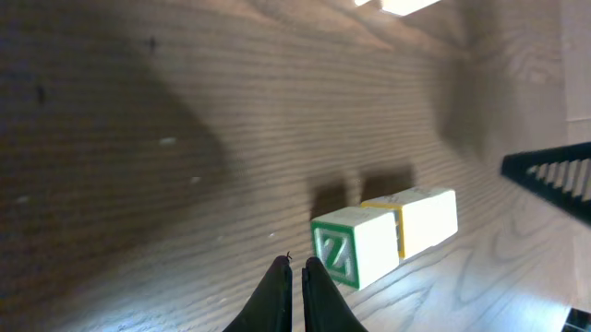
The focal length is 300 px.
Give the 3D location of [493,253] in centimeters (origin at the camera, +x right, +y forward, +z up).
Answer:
(21.8, 33.0, -9.6)

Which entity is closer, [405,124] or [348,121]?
[348,121]

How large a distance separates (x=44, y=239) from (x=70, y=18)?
0.068 meters

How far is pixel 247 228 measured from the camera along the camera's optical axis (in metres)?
0.132

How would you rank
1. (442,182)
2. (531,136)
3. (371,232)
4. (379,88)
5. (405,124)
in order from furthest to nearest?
1. (531,136)
2. (442,182)
3. (405,124)
4. (379,88)
5. (371,232)

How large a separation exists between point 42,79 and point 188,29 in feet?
0.171

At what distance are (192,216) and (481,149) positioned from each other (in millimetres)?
308

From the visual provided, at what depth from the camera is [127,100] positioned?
0.337ft

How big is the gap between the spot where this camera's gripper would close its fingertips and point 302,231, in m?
0.057

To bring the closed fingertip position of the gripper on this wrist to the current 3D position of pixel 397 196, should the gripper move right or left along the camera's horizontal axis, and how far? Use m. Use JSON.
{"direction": "right", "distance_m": 0.063}

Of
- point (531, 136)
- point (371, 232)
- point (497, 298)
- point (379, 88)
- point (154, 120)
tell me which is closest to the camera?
point (154, 120)

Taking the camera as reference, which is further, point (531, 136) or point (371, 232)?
point (531, 136)

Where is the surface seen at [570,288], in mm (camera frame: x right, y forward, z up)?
(567, 618, -253)

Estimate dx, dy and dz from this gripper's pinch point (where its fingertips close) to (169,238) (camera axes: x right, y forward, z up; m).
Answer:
(-0.046, 0.015, 0.007)

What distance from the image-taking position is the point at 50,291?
88mm

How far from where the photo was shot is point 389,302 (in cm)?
20.0

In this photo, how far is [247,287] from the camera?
0.131 m

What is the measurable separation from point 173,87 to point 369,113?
0.396 feet

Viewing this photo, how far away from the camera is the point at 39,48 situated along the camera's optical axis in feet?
0.289

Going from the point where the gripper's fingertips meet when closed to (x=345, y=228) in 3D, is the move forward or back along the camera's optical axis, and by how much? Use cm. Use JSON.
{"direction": "forward", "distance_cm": 4.0}

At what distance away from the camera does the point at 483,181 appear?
31.4 centimetres

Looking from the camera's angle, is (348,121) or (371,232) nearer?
(371,232)

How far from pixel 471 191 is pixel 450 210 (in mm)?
127

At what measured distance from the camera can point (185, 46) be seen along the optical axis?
11.6 centimetres

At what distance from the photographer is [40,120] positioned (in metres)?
0.088

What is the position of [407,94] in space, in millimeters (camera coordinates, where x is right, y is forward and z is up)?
(81, 220, 53)

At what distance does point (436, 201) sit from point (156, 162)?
0.153 meters
